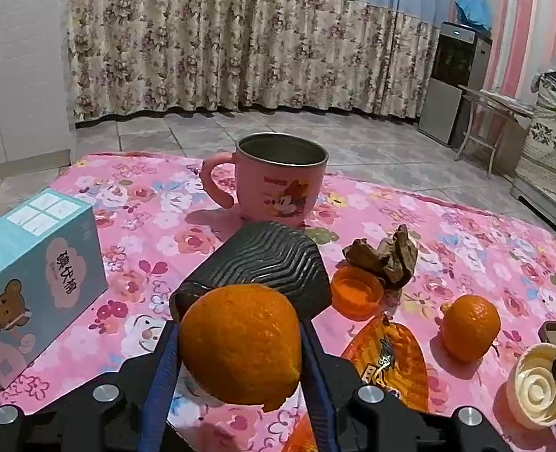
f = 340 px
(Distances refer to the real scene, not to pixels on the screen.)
Please determine how far apart the spot at pixel x=70, y=83 and the spot at pixel x=359, y=367 are.
2.13 m
Depth reading at the spot at pixel x=460, y=16?
2.17 m
Along the viewing direction, how far away is the spot at pixel x=70, y=83?
1.63 m
Where along the depth axis is the spot at pixel x=24, y=51, counting from the camera?
0.99 m
